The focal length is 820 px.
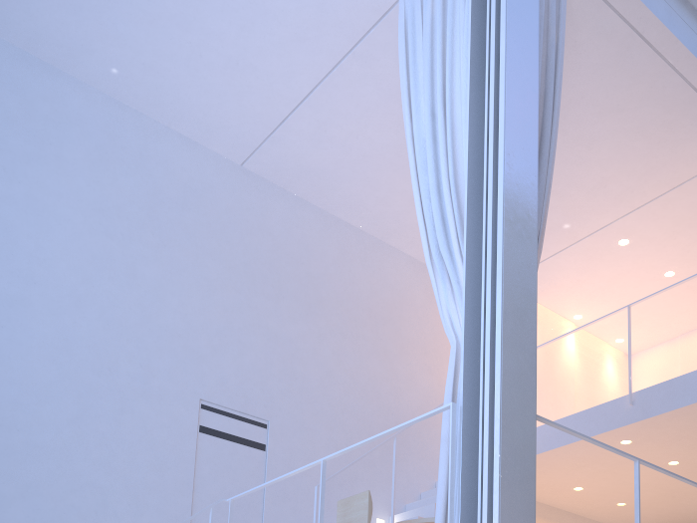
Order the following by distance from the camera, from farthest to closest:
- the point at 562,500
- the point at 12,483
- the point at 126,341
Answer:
the point at 562,500
the point at 126,341
the point at 12,483

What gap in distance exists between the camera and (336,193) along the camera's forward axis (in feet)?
15.8

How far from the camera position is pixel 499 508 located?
213 centimetres

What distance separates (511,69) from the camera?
113 inches

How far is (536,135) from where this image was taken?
9.32 ft

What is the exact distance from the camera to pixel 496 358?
237 centimetres

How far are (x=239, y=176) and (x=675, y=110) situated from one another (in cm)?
206

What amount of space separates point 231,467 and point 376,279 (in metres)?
1.54

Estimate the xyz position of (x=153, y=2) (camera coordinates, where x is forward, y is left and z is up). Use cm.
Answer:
(393, 75, 92)

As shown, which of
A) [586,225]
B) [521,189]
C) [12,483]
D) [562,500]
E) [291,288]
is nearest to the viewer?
[521,189]

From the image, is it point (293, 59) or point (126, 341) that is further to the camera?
point (293, 59)

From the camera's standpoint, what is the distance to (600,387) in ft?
18.7

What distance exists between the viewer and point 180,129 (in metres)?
4.49

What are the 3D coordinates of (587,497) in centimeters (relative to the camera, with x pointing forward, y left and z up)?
(518, -156, -141)

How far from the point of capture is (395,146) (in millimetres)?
4489

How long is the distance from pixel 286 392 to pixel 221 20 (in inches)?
59.9

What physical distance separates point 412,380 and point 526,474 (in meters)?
2.60

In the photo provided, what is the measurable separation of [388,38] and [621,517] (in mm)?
3398

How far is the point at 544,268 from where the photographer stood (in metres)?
5.24

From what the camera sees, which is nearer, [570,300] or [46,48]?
[46,48]

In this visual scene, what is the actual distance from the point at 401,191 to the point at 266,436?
1.49m

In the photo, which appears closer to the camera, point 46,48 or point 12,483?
point 12,483

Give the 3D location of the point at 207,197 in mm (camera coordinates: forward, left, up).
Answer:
(4457, 676, 270)
